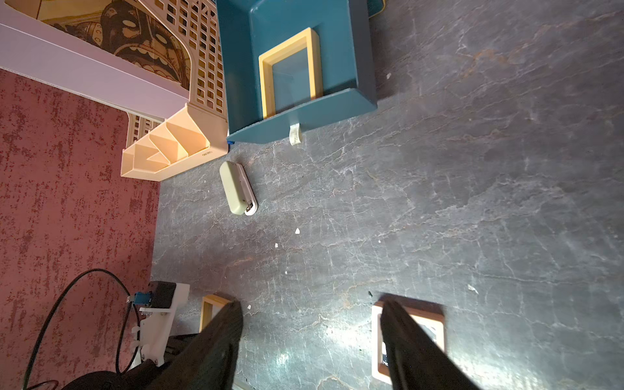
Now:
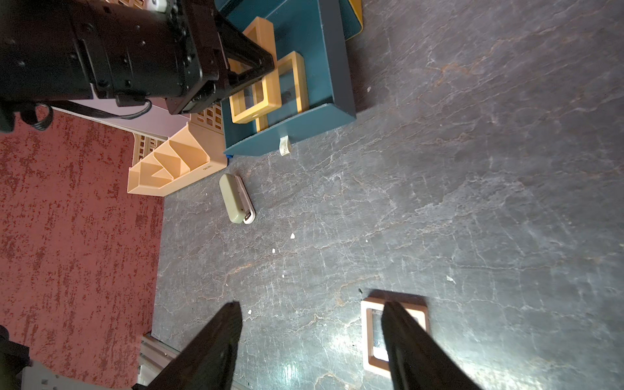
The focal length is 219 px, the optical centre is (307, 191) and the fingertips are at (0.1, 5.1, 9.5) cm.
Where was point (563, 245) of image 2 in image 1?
[605, 260]
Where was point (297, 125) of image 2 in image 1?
[310, 112]
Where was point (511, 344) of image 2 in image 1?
[538, 362]
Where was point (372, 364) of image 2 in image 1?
[382, 372]
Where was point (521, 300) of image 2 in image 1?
[552, 316]
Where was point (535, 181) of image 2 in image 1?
[578, 188]
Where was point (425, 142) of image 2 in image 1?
[451, 137]
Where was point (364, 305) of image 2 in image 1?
[376, 310]
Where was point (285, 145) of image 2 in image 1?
[296, 134]
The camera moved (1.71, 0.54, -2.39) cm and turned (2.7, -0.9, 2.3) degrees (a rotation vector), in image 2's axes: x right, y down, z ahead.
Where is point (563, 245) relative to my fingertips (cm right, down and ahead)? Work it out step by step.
Match in image 1: (605, 260)
Lens distortion: small
Without the rotation = (605, 260) rotated by (-2.7, 0.9, -2.3) degrees = (623, 261)
Shift in x = 623 - 563 = 60 px
Pixels from centre = 623 - 307 = 316 px
Depth = (focal length × move right - pixels from centre × move ahead) / shift = (219 × 1.71 - 316 × (-2.39)) / 60 = (374.49 - (-755.24)) / 60 = 1129.73 / 60 = 18.8 cm
Right of the camera ≈ 22.2 cm
Down from the camera ≈ 4.4 cm
From the fingertips = (right, down, depth) - fingertips = (22.2, 4.4, 18.8) - (0.1, 5.1, 9.5) = (22.1, -0.7, 9.3) cm
Is that point where the fingertips would close? no
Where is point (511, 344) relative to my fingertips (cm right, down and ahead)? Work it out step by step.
Match in image 1: (538, 362)
Lens distortion: small
Without the rotation = (538, 362) rotated by (-2.7, 0.9, -2.3) degrees = (562, 372)
Shift in x = 562 - 511 = 51 px
Pixels from centre = 562 - 307 = 255 px
Depth = (focal length × move right - pixels from centre × move ahead) / shift = (219 × 1.71 - 255 × (-2.39)) / 51 = (374.49 - (-609.45)) / 51 = 983.94 / 51 = 19.3 cm
Right of the camera ≈ 18.2 cm
Down from the camera ≈ 12.7 cm
From the fingertips = (right, down, depth) - fingertips = (18.2, 12.7, 19.3) - (0.1, 5.1, 9.5) = (18.1, 7.6, 9.8) cm
Is that point where the fingertips would close? no
